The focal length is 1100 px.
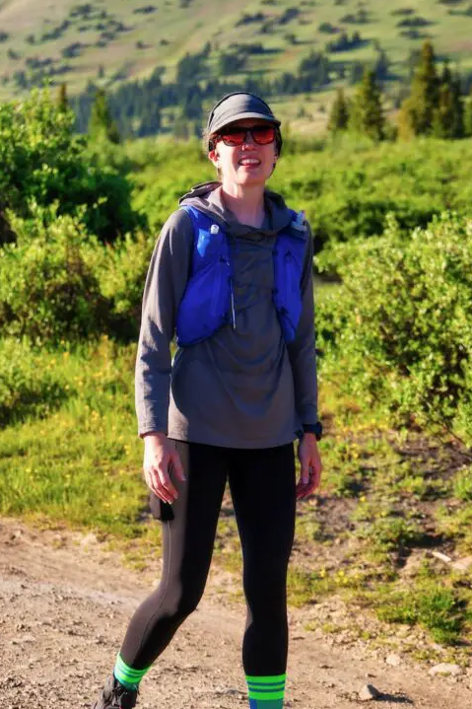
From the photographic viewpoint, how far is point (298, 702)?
5.89 metres

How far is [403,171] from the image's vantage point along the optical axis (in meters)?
35.8

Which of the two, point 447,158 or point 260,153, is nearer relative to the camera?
point 260,153

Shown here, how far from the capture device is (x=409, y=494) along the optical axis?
355 inches

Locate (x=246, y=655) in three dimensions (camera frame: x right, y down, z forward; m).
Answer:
(0.04, 1.17, 4.35)

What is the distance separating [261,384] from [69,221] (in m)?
9.91

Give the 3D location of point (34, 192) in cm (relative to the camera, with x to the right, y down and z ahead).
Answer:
(-277, -222, 1509)

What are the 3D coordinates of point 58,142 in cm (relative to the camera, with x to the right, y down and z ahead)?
(-256, -306, 1580)

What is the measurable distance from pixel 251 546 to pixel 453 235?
5110 mm

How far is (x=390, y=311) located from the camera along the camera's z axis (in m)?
8.65

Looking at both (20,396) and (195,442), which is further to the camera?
(20,396)

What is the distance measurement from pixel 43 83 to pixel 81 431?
8.14m

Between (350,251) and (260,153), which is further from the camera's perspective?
(350,251)

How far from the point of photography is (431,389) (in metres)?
8.49

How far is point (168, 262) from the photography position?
4149mm

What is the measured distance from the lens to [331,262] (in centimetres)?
1106

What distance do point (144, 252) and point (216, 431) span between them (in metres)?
8.93

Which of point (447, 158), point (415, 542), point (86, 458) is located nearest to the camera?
point (415, 542)

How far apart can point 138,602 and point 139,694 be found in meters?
1.51

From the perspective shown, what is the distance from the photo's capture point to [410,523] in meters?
8.52

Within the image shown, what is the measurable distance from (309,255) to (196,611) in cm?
362

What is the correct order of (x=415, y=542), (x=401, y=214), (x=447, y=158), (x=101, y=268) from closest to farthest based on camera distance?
(x=415, y=542) → (x=101, y=268) → (x=401, y=214) → (x=447, y=158)

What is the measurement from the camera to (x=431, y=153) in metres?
42.7
